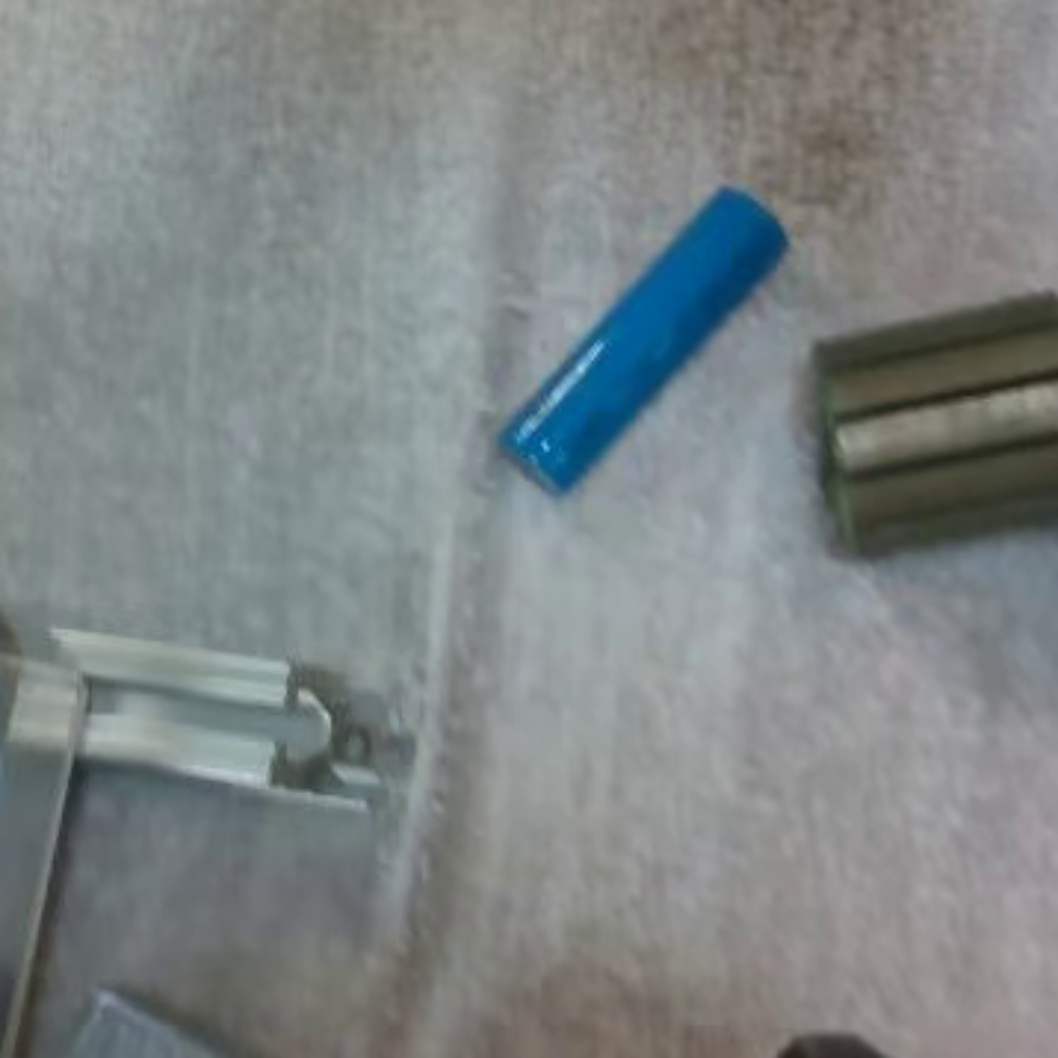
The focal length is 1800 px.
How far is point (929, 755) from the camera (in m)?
0.328
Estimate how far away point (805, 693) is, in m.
0.336
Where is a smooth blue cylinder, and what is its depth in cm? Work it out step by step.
Location: (734, 243)
Endpoints: (526, 471), (764, 208)
Size in pixels = sqrt((764 - 526)^2 + (471 - 208)^2) = 355 px
Real size ≈ 6.6 cm
Distance = focal length * real size / size in pixels = 1800 * 6.6 / 355 = 33.5 cm
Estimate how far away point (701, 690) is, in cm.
34.1
